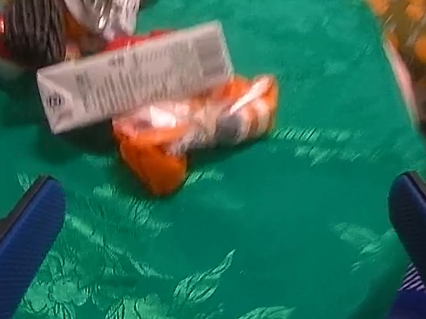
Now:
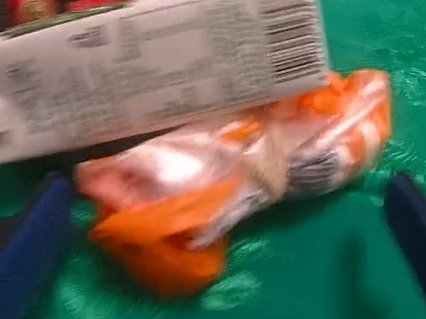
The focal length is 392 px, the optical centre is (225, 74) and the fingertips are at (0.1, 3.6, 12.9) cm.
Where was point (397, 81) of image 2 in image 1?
[293, 90]
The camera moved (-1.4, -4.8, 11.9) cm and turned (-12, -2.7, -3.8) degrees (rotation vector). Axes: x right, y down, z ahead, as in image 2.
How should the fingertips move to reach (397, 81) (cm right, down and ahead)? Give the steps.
Same point in image 1: (293, 90)
Lens distortion: too large to triangulate
Depth ≈ 17.1 cm
Right of the camera ≈ 8.1 cm
Down from the camera ≈ 0.3 cm
From the fingertips = (right, down, depth) - fingertips = (8.1, 0.3, 17.1) - (0.1, 3.6, 12.9) = (8.0, -3.3, 4.2) cm
Would the fingertips close on that exact spot? no
